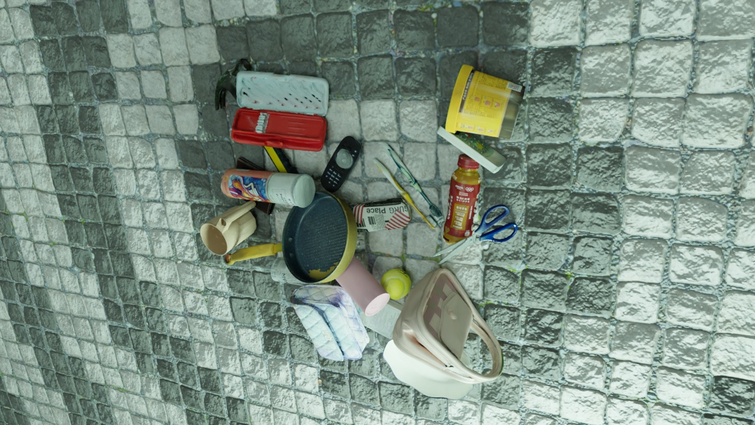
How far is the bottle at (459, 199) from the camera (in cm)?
104.3
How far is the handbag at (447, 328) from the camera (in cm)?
107.9
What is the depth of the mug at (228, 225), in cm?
125.7
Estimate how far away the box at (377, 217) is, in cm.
114.6
